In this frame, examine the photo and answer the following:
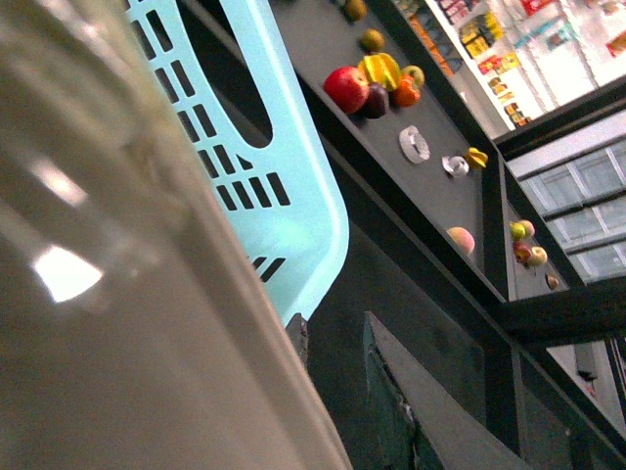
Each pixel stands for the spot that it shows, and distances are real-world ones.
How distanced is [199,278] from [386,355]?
0.09 metres

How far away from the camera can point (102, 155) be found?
14.9cm

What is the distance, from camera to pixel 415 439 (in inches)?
2.49

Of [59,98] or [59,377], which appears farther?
[59,98]

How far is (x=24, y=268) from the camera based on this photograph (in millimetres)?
105

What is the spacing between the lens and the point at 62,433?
0.289ft

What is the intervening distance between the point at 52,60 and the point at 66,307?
0.11m

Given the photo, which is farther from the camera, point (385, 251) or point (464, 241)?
point (464, 241)

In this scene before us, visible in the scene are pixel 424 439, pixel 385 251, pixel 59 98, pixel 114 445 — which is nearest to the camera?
pixel 424 439

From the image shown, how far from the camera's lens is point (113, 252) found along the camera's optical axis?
126mm

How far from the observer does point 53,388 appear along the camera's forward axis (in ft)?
0.31

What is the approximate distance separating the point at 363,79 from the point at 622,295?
705 mm

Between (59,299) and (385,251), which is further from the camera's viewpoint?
(385,251)

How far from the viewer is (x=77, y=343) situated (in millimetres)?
103

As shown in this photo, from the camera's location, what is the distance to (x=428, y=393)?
0.07m

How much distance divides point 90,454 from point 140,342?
30 mm

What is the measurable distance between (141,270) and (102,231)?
0.059ft

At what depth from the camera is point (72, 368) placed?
9.8 cm

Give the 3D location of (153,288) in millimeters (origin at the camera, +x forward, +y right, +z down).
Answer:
(127, -52, 16)

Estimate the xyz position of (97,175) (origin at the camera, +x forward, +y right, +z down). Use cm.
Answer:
(14.0, -7.8, -2.4)

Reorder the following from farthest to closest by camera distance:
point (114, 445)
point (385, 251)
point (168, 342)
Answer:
point (385, 251) → point (168, 342) → point (114, 445)

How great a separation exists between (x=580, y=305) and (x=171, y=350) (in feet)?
3.18

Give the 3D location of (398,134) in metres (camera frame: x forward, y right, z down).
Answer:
(1.082, 0.239, -0.294)
